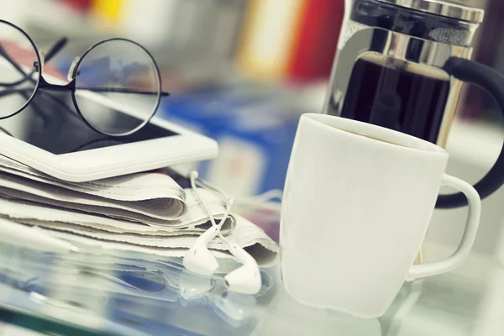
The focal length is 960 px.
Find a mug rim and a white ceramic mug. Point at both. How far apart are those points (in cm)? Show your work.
Mug rim: pixel (373, 133), depth ≈ 49.3 cm
White ceramic mug: pixel (362, 213), depth ≈ 45.2 cm
Offset in the image plane ≈ 4.0 cm
Depth offset = 49.3 − 45.2 = 4.1 cm
Straight-line distance = √(offset in the image plane² + depth offset²) = √(4.0² + 4.1²) = 5.7 cm
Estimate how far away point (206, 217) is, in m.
0.507
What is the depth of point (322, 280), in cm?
46.6
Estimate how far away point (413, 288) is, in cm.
53.4
